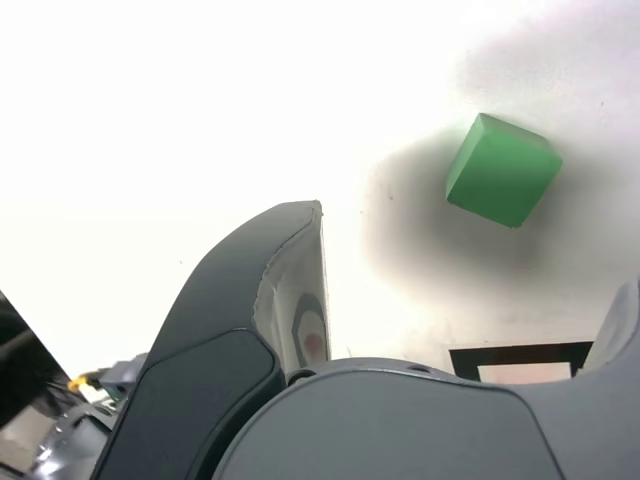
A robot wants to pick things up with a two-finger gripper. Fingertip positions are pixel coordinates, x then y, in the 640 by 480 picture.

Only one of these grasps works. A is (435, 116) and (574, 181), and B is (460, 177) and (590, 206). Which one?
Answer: A

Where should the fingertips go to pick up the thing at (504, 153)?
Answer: [[428, 134], [567, 184]]

